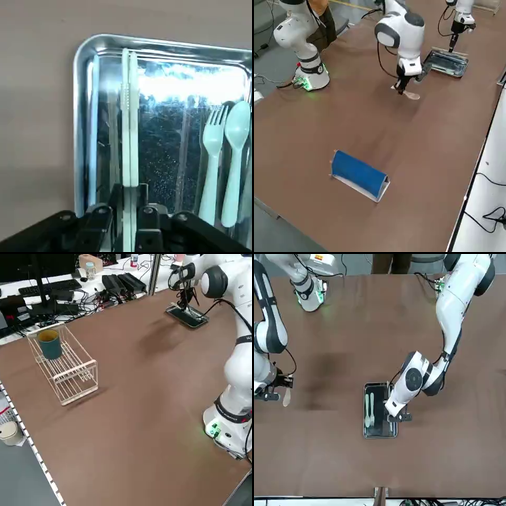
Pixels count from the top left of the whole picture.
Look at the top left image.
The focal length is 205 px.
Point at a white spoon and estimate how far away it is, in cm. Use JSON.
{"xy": [235, 158], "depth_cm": 23.0}
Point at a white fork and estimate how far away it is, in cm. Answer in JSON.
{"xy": [212, 158], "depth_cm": 22.8}
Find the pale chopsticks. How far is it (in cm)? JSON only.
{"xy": [129, 132], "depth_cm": 14.1}
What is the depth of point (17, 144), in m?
0.189
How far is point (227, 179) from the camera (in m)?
0.240
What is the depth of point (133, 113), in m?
0.139
